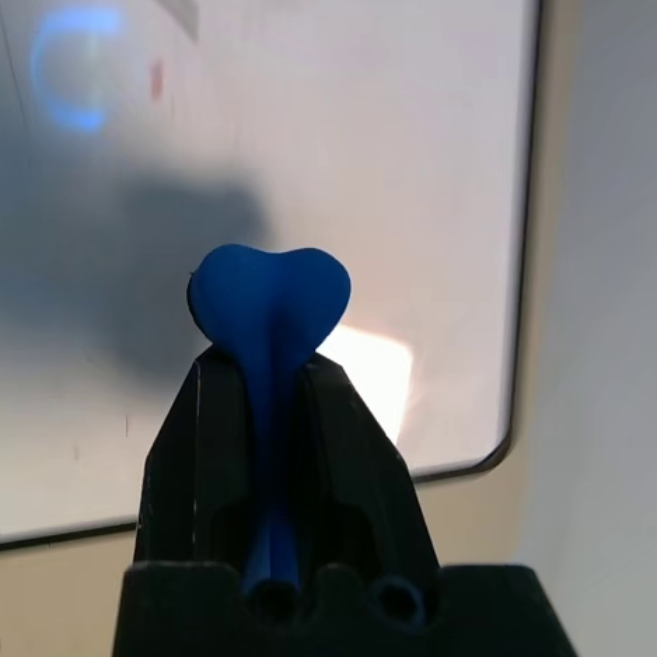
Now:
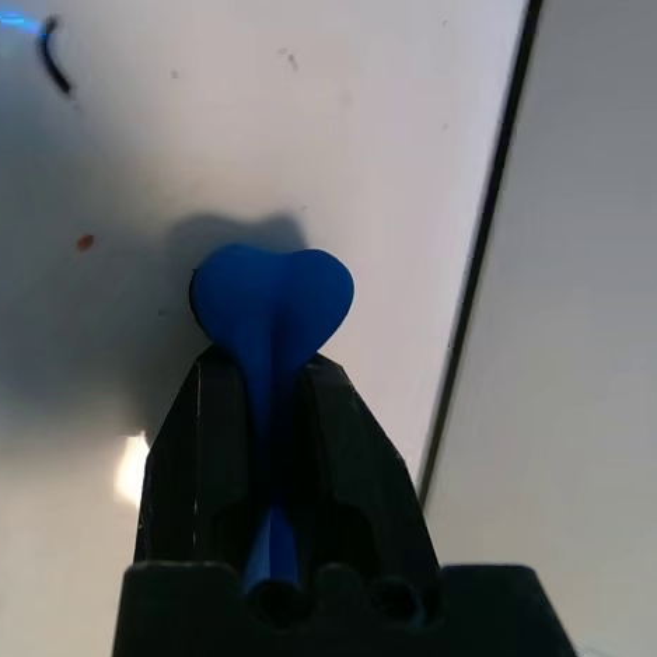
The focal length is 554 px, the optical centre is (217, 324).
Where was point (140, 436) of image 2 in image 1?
hidden
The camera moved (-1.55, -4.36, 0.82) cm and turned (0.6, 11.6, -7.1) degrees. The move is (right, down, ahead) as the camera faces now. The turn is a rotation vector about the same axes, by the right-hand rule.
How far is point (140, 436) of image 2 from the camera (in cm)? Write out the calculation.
Same point in image 1: hidden, so can't triangulate
Depth by eye ≈ 14.1 cm
